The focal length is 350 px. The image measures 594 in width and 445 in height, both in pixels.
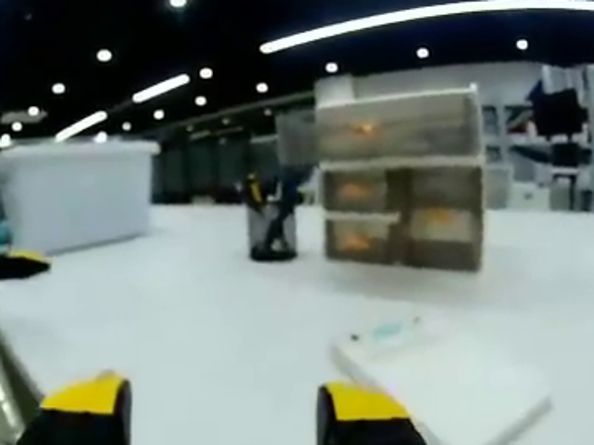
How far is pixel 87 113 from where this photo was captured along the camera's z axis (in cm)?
527.4

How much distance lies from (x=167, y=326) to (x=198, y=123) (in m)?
6.042

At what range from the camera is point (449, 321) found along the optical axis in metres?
0.286

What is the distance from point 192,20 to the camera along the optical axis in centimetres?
337.4

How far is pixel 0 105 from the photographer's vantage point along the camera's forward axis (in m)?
4.035

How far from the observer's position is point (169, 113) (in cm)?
571.6

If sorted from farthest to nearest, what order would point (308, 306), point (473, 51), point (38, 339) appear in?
1. point (473, 51)
2. point (308, 306)
3. point (38, 339)

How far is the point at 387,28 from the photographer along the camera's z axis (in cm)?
408.0

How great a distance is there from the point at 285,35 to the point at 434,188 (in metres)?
4.317

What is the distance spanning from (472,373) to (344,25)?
4.051m

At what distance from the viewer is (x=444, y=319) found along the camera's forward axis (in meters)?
0.291

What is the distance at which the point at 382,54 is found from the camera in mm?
4878

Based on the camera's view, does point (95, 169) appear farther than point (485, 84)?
No

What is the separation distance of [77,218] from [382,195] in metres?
0.632

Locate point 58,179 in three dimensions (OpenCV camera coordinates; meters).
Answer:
(-0.498, -0.094, 0.603)

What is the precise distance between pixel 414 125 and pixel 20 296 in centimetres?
55.9

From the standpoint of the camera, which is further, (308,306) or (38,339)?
(308,306)

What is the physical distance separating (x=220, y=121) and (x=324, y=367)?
5.968 m

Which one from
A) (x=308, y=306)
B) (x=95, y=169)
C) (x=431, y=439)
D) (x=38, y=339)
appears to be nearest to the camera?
(x=431, y=439)

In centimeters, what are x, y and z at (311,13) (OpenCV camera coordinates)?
(27.1, -238.2, 348.7)

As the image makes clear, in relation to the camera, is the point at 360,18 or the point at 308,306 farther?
the point at 360,18

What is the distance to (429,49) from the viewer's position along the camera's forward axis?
4481 mm

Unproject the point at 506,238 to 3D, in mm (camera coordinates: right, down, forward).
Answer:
(419, 29, 597)
